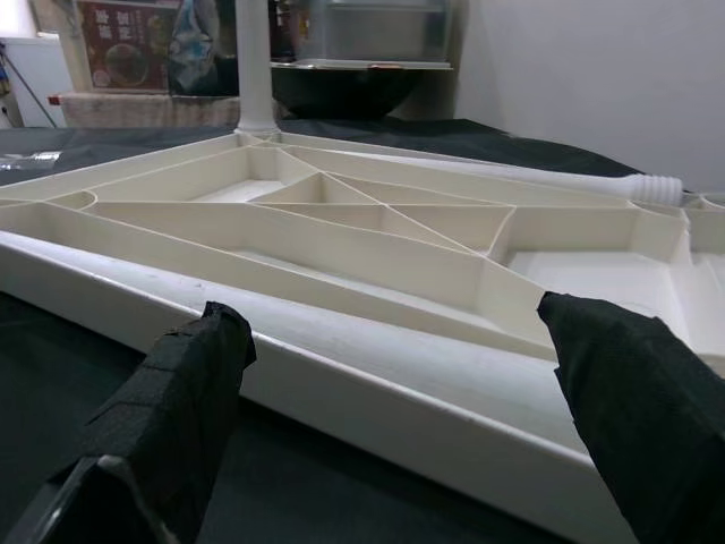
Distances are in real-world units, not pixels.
how far is it pixel (452, 84) to pixel (104, 87)
Use a full sentence.
In the real scene, pixel (452, 84) and pixel (104, 87) are separated by 0.790 m, point to point.

Of pixel (104, 87) and pixel (656, 368), which lies nearer to the camera? Use a full sentence.
In this photo, of pixel (104, 87) and pixel (656, 368), the one closer to the camera is pixel (656, 368).

Work out how far pixel (452, 84) is from the camera's viewpoint. Use a full sentence.
The distance from the camera to pixel (452, 84) is 0.940 m.

Can you estimate how far pixel (656, 368) is from pixel (151, 56)? Use a full sentence.
Pixel (151, 56) and pixel (656, 368) sit about 1.232 m from each other.

What's the depth to pixel (151, 56)? Use a full sentence.
Looking through the camera, pixel (151, 56) is about 1.053 m away.

